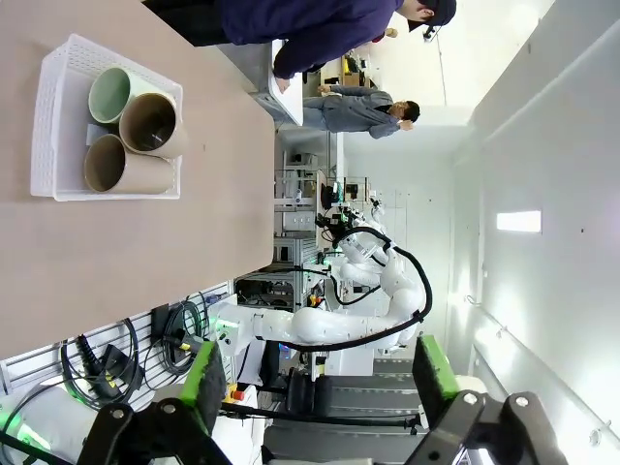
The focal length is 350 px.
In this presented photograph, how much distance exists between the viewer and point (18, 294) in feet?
1.092

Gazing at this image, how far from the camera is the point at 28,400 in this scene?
0.416 meters

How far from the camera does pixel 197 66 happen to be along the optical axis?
740mm

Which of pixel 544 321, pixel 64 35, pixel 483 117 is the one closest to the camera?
pixel 64 35

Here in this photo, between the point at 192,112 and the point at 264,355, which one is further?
the point at 264,355

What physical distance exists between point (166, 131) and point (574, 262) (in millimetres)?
2627

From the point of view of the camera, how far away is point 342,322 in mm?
1088

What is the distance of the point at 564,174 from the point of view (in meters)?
2.111

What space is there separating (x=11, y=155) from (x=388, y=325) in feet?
3.500

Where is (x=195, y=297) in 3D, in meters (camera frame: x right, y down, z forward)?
(-0.363, 0.191, 1.064)

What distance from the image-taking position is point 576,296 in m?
1.963

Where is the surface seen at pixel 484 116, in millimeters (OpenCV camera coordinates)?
(2009, -1385, 3526)

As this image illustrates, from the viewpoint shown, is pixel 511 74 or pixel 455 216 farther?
pixel 455 216

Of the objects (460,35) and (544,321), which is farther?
(460,35)

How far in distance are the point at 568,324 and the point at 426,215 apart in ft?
10.298

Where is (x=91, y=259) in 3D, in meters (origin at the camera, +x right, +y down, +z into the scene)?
(-0.338, 0.033, 0.472)

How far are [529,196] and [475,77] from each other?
7.451 feet

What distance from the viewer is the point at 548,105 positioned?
2.184 m

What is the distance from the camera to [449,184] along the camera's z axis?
192.77 inches

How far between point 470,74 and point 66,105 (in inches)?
194.21

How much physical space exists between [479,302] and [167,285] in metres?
4.363

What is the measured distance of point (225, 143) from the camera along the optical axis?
927 millimetres

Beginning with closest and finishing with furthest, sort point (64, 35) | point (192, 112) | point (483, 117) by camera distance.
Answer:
point (64, 35), point (192, 112), point (483, 117)
